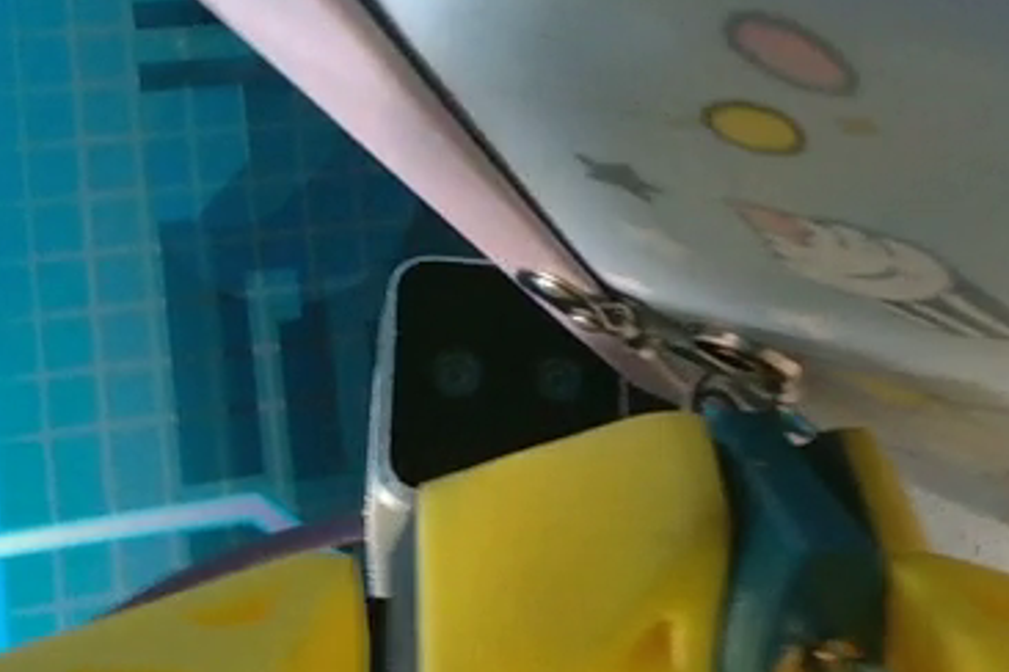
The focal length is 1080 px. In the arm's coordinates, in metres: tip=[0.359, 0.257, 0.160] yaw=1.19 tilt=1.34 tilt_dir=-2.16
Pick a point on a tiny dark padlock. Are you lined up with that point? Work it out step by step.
Tiny dark padlock: pixel (795, 582)
Where the gripper would land if it went straight down: (615, 607)
Error right in the image: about 0.011 m
Error up in the image: about 0.008 m
Image right, in the arm's axes = (cos(yaw), sin(yaw)) = (cos(1.19), sin(1.19)) = (0.372, 0.928)
Image up, in the arm's axes = (-sin(yaw), cos(yaw)) = (-0.928, 0.372)
Move = error right * image right + error up * image up = 0.011 * (0.372, 0.928) + 0.008 * (-0.928, 0.372) = (-0.003, 0.013) m
Goal = tip + move = (0.359, 0.257) + (-0.003, 0.013) = (0.356, 0.270) m
Distance to move = sqrt((-0.003)^2 + 0.013^2) = 0.013 m
Lined up (within 0.02 m)? 0.013 < 0.02, so yes
